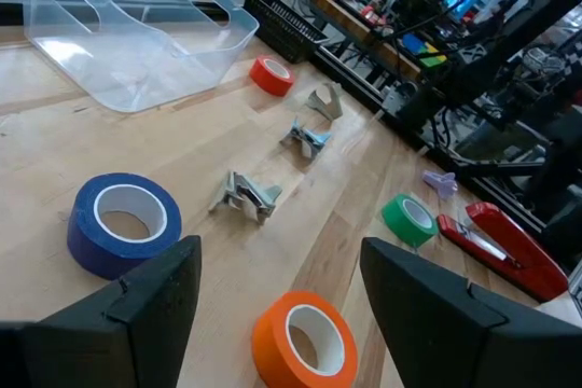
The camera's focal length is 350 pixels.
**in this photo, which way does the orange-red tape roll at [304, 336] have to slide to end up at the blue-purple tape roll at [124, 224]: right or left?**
Left

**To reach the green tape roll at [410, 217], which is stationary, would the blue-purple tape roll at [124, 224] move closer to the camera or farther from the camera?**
Farther

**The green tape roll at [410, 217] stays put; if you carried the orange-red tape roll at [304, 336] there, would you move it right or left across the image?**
Right

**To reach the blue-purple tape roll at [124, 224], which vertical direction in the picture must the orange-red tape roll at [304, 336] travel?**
Up

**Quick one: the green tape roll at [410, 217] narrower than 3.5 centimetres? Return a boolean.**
False

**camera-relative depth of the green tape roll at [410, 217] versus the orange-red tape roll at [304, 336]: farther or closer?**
Farther

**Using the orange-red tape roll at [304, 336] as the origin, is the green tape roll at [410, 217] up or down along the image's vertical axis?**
Up

